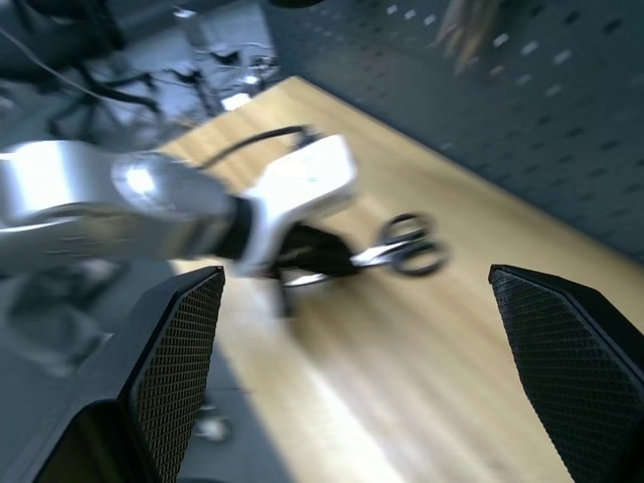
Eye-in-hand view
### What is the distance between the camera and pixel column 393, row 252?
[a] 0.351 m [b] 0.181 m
a

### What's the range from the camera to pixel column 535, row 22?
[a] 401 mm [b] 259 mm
b

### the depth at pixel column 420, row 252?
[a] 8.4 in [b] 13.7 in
b

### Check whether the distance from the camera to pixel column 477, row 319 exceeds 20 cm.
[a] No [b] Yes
b

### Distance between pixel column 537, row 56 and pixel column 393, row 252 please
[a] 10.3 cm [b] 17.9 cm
b

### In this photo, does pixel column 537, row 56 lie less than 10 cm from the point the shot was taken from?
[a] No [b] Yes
a

